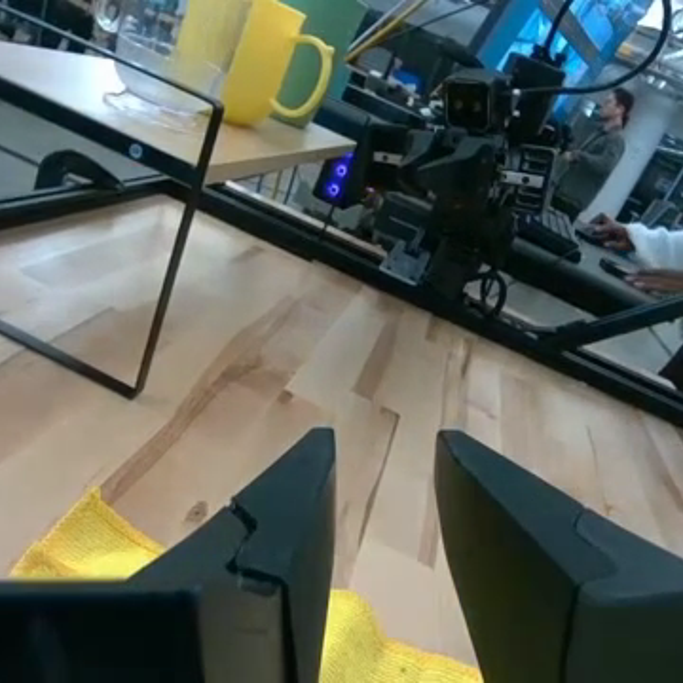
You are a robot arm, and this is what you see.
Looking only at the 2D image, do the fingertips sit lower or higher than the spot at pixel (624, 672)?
Higher
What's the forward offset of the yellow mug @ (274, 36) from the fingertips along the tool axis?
38.9 centimetres
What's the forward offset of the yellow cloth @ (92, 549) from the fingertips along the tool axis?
10.5 centimetres
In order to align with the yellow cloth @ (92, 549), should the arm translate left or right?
Left
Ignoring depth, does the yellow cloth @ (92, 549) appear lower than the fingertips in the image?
Yes
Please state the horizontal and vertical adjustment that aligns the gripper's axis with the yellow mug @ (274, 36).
Left: 5.3 centimetres and up: 11.5 centimetres
